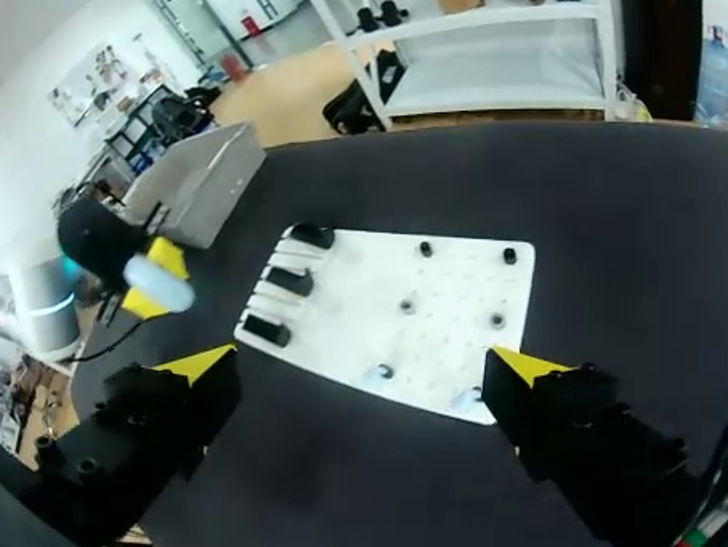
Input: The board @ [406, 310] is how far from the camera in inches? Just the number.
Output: 11.6
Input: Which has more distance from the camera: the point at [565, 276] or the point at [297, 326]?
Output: point at [297, 326]
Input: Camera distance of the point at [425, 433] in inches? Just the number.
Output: 9.6
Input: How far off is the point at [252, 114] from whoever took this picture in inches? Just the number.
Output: 108.7
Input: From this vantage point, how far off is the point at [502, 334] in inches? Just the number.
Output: 10.0
